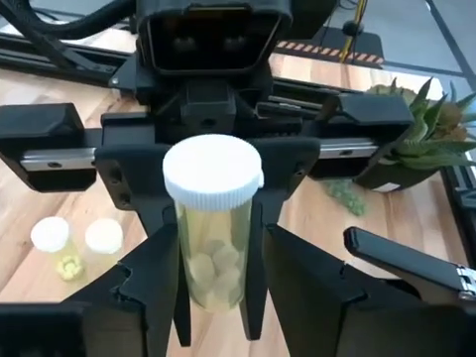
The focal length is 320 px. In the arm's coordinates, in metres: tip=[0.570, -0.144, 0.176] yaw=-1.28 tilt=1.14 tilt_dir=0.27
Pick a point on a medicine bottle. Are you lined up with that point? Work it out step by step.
Medicine bottle: pixel (212, 165)
Where the gripper would land if it went straight down: (225, 235)
Offset right in the image ~ -0.006 m
Offset up in the image ~ 0.000 m
Image right, in the arm's axes = (cos(yaw), sin(yaw)) = (cos(-1.28), sin(-1.28)) = (0.287, -0.958)
Image up, in the arm's axes = (-sin(yaw), cos(yaw)) = (0.958, 0.287)
Move = offset right * image right + offset up * image up = -0.006 * (0.287, -0.958) + 0.000 * (0.958, 0.287) = (-0.002, 0.006) m
Goal = tip + move = (0.570, -0.144) + (-0.002, 0.006) = (0.568, -0.138) m
Length of the move = sqrt((-0.002)**2 + 0.006**2) = 0.006 m
Lined up (within 0.02 m)? 0.006 < 0.02, so yes
